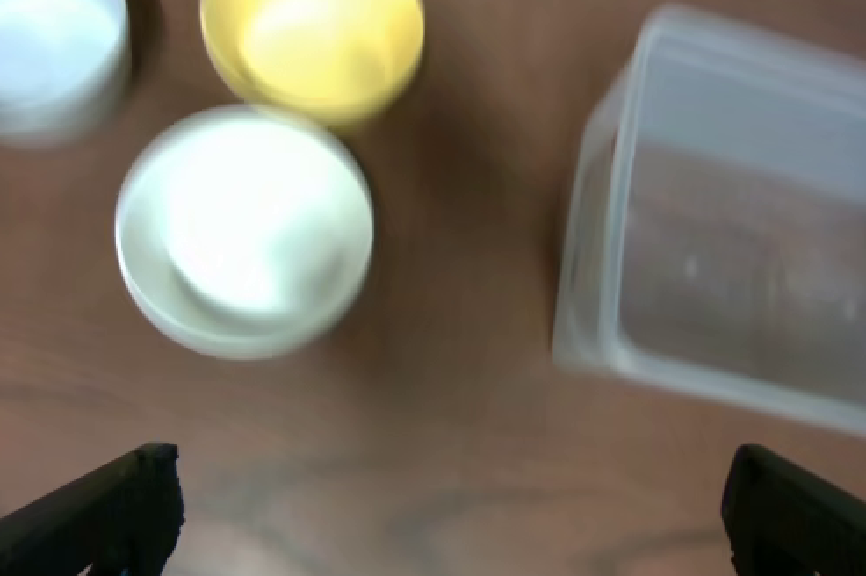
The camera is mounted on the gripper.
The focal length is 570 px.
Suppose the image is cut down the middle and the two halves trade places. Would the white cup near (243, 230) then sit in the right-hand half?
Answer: yes
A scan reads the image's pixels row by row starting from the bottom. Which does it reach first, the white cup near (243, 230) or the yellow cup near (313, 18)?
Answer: the white cup
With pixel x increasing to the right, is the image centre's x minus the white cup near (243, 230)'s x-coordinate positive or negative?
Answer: positive
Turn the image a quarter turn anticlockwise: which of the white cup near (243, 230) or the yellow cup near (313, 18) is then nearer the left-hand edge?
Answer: the yellow cup
